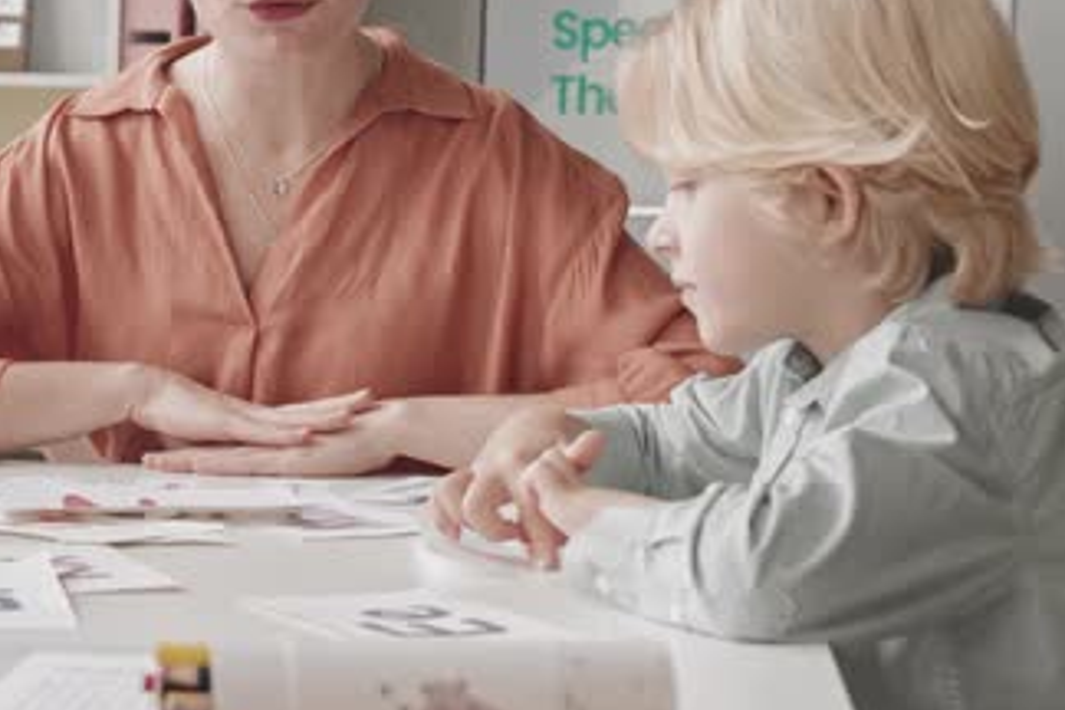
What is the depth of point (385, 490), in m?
1.677
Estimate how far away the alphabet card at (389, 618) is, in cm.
117.8
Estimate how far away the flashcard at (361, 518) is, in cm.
151.7
